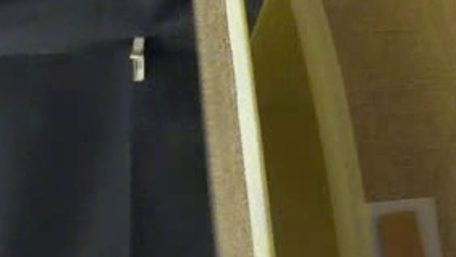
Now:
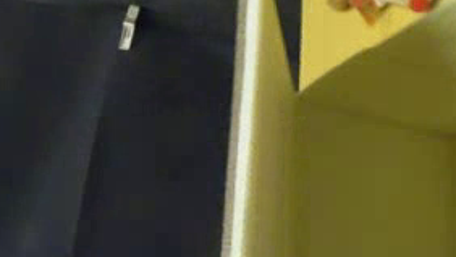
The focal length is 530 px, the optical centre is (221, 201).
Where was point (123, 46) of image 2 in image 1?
[138, 77]
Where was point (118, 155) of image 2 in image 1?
[158, 182]
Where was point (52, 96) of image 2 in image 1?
[84, 137]
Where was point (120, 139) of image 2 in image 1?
[156, 166]
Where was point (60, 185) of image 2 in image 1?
[110, 218]
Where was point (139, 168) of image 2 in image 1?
[181, 190]
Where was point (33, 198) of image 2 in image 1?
[87, 235]
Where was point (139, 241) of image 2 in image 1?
out of view
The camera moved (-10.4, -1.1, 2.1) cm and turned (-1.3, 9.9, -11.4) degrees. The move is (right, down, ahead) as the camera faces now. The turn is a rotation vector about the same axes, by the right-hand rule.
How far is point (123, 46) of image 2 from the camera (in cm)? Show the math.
In image 1: (138, 77)
Lens distortion: too large to triangulate
Depth ≈ 111.2 cm
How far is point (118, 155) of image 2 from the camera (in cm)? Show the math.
In image 1: (158, 182)
Lens distortion: too large to triangulate
Depth ≈ 109.9 cm
